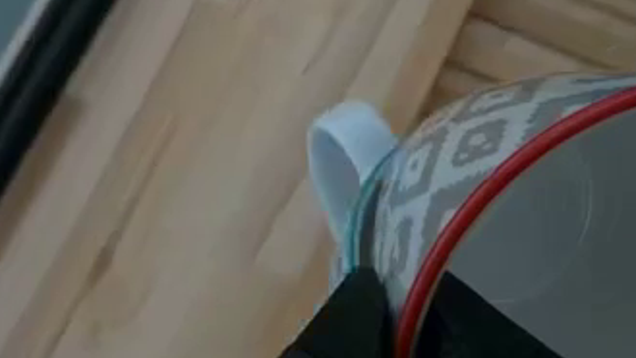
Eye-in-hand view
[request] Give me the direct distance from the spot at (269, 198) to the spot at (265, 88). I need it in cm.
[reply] 5.5 cm
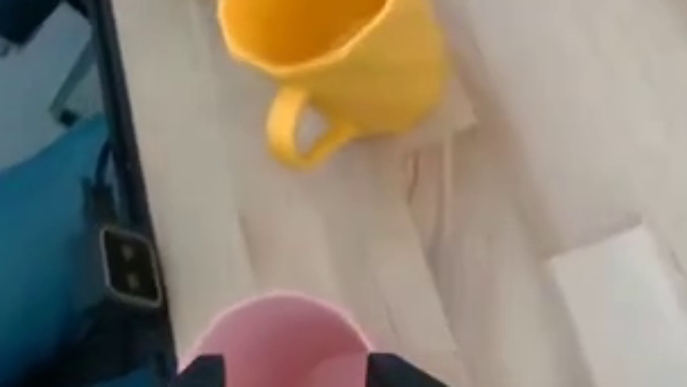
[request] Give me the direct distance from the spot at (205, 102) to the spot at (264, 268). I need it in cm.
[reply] 11.7 cm
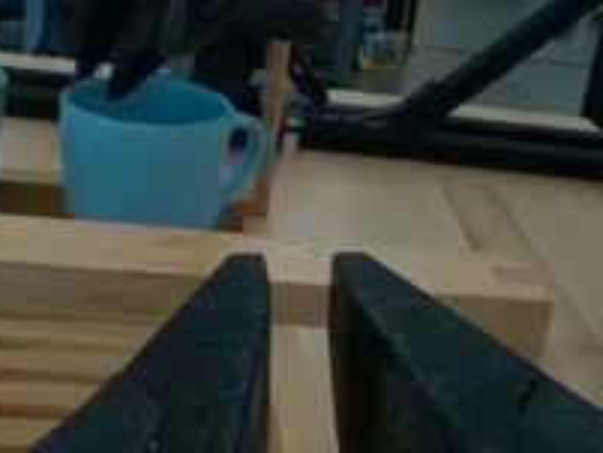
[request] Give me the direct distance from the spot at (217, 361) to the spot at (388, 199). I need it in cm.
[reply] 62.1 cm
